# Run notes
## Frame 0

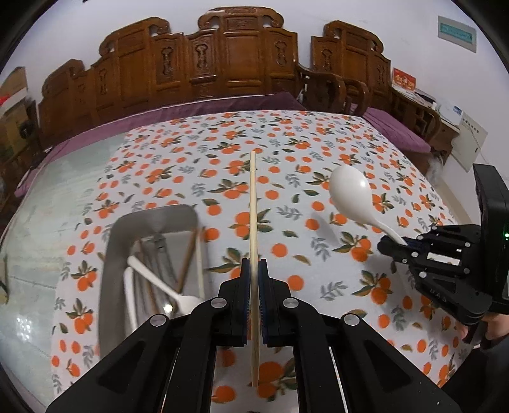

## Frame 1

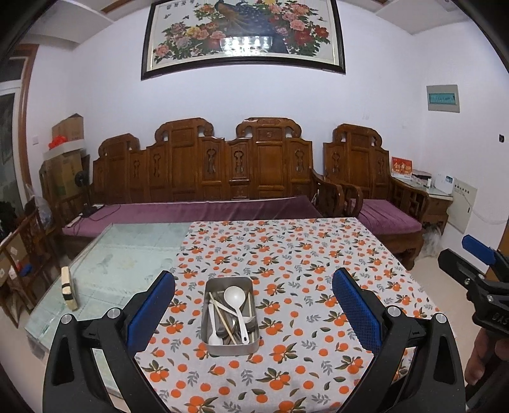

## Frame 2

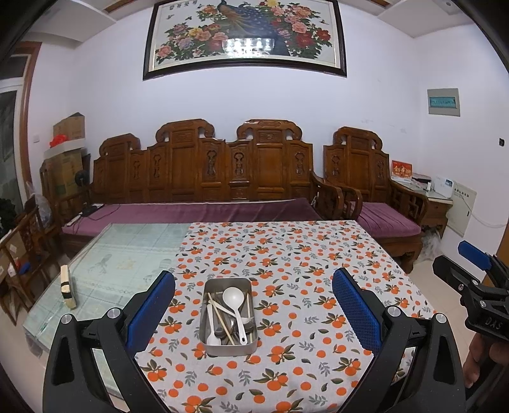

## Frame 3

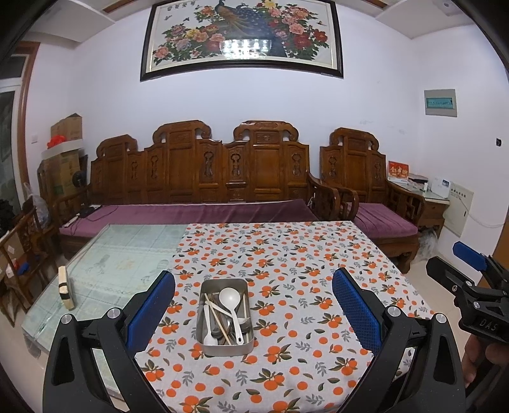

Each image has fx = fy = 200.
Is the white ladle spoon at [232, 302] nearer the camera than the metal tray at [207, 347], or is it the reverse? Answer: the metal tray
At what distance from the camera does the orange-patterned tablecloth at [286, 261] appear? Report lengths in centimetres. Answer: 67.0 cm
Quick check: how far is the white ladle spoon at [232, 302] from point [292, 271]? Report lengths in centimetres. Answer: 23.8 cm
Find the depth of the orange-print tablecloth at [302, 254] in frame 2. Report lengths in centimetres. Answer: 69.6 cm
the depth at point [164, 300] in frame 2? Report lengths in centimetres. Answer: 9.3 cm
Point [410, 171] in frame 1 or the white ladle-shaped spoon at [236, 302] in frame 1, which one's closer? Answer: the white ladle-shaped spoon at [236, 302] in frame 1
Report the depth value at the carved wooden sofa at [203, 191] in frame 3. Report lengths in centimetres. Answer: 152.5 cm
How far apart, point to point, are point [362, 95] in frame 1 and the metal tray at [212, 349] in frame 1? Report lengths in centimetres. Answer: 199.6 cm
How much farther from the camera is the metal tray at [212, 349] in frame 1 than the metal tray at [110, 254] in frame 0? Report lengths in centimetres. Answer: 13.6 cm
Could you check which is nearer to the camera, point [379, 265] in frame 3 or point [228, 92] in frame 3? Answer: point [379, 265] in frame 3
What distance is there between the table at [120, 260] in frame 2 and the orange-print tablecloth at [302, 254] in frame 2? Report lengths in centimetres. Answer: 70.4 cm
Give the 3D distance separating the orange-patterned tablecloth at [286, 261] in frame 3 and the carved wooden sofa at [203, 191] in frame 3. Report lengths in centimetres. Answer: 106.1 cm
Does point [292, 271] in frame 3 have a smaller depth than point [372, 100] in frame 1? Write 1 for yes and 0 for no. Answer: 1
